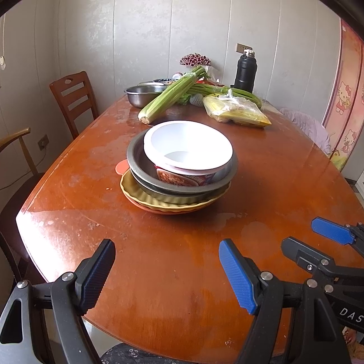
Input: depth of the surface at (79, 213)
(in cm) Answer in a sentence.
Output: I'd estimate 21.2 cm.
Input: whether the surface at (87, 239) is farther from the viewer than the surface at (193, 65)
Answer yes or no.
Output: no
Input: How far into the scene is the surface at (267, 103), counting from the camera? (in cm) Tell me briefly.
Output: 93.2 cm, roughly.
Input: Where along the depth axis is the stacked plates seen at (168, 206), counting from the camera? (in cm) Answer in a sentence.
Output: It's roughly 18.0 cm from the lens.
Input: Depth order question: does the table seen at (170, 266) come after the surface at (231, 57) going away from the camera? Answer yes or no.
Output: no
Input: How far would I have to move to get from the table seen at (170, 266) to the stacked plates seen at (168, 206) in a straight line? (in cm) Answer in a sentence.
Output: It comes to 6.9 cm.
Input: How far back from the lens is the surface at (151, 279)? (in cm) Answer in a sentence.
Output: Its depth is about 16.1 cm.
